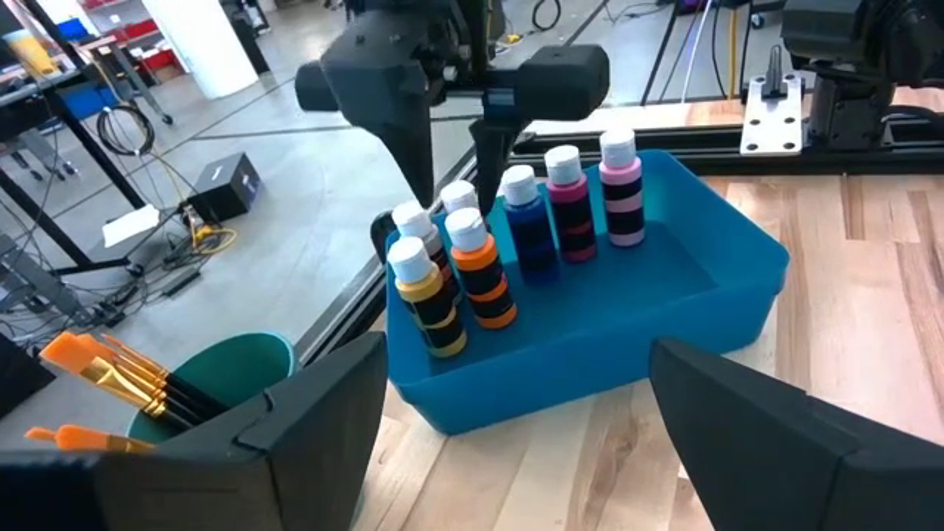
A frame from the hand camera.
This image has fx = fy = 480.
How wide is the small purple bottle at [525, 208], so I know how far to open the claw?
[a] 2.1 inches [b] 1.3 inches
[b]
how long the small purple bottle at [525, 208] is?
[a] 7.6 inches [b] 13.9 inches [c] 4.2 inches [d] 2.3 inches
[c]
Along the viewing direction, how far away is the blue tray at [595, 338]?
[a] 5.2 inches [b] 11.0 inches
[b]
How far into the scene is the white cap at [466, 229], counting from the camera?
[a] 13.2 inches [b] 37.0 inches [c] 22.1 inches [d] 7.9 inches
[a]
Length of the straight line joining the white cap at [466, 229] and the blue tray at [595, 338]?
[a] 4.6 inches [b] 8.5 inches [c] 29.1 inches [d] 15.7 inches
[a]
